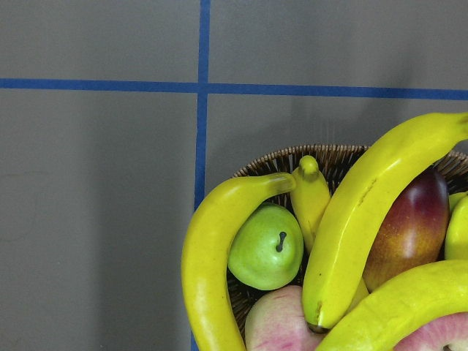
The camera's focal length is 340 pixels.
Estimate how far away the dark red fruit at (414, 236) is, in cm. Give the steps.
Real size ≈ 5.1 cm
Edges: (382, 222), (441, 248)
Apparent size = √((441 - 382)² + (248 - 222)²) = 64 px
Depth = focal length × real size / apparent size = 340 × 5.1 / 64 = 27.1 cm
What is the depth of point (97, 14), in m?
0.34
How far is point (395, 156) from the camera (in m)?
0.26
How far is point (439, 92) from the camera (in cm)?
33.4
